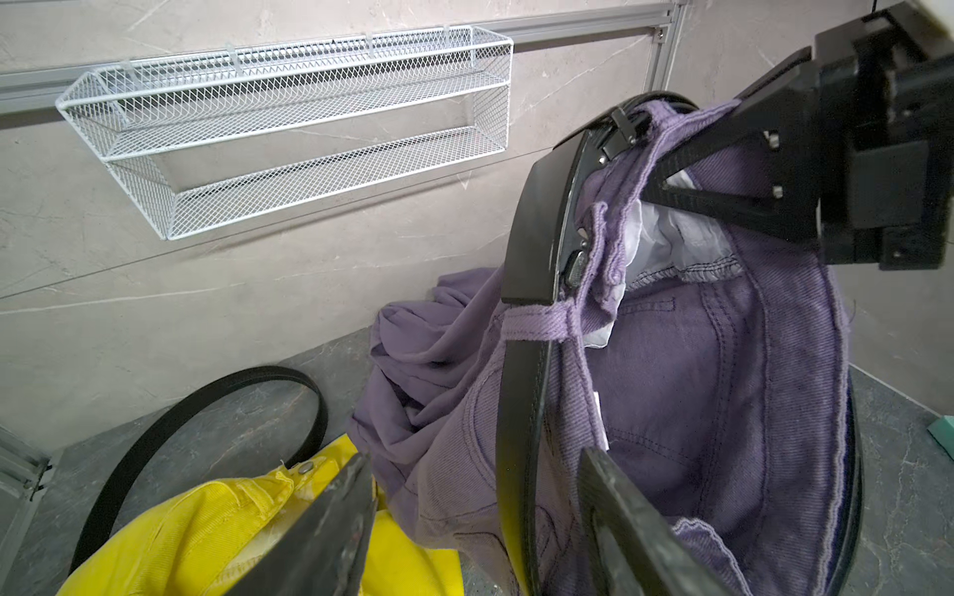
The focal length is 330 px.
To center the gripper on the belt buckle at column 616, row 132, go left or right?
Right, as far as I can tell.
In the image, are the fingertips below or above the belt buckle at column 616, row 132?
In the image, the fingertips are below the belt buckle at column 616, row 132.
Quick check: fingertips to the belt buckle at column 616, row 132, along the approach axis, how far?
Looks like 3.0 inches.
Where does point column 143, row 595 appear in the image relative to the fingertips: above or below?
Point column 143, row 595 appears below the fingertips in the image.
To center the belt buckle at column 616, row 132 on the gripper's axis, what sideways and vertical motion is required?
You'd move 2.1 inches to the right and 3.1 inches up.
